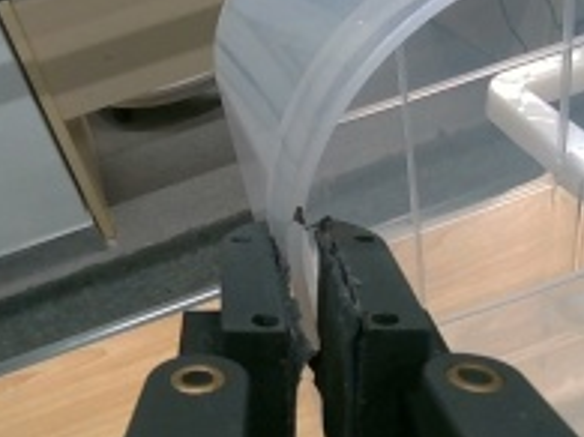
Operator: Depth reading at the surface at (37, 166)? Use a full sentence.
Robot: The scene depth at the surface at (37, 166) is 1.33 m.
Operator: Depth reading at the surface at (405, 381)? Use a full sentence.
Robot: The scene depth at the surface at (405, 381) is 0.08 m.
Operator: Depth reading at the surface at (133, 13)? Use a full sentence.
Robot: The scene depth at the surface at (133, 13) is 1.26 m.
Operator: Depth reading at the surface at (46, 219)? Use a full sentence.
Robot: The scene depth at the surface at (46, 219) is 1.40 m.
Operator: Depth reading at the surface at (151, 139)? Use a full sentence.
Robot: The scene depth at the surface at (151, 139) is 1.84 m.
Operator: Depth reading at the surface at (348, 390)? Use a full sentence.
Robot: The scene depth at the surface at (348, 390) is 0.08 m.
Operator: Depth of the surface at (97, 4) from the viewer? Use a full sentence.
Robot: Relative to the camera, the surface at (97, 4) sits at a depth of 1.23 m.
Operator: What is the distance between the surface at (46, 219) and the surface at (97, 4), measured point to point? Use a full sentence.
Robot: The actual distance between the surface at (46, 219) and the surface at (97, 4) is close to 0.48 m.
